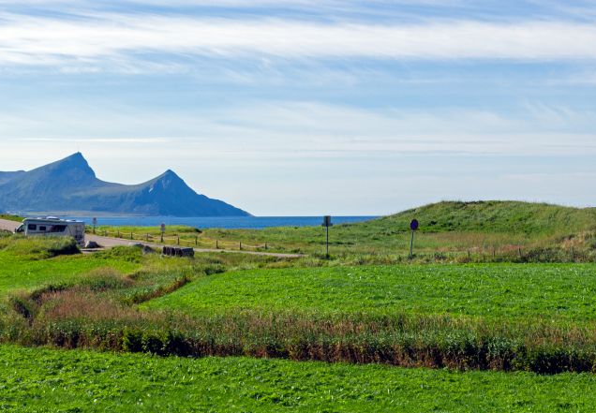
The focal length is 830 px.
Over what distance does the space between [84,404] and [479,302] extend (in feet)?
84.3

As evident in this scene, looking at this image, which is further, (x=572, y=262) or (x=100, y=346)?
(x=572, y=262)

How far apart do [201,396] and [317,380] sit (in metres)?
4.40

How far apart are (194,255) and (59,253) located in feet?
40.1

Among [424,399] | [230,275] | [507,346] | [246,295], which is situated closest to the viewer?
[424,399]

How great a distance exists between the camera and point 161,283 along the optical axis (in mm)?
56734

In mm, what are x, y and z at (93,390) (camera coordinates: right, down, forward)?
(-6700, 6064, 27785)

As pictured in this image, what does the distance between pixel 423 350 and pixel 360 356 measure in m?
2.54

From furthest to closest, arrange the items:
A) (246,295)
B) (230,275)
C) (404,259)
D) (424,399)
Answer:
1. (404,259)
2. (230,275)
3. (246,295)
4. (424,399)

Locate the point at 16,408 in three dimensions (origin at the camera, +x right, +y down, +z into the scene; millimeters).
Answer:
(-8223, 5958, 24915)

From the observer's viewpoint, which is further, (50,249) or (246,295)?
(50,249)

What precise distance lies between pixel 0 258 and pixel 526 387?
55.9 metres

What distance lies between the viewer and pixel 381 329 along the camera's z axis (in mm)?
35497

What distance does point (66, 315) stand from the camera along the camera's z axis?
127ft

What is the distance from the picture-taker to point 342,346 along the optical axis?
33542 mm

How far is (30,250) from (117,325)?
44675mm

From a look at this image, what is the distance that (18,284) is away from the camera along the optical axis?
58508 mm

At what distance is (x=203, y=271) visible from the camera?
64.7 meters

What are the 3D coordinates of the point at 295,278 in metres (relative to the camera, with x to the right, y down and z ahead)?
(-0.12, 4.92, 56.41)

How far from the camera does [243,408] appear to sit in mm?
25682

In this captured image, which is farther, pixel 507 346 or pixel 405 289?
pixel 405 289

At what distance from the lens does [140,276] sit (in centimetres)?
6083

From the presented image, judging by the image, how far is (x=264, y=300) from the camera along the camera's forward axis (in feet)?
160
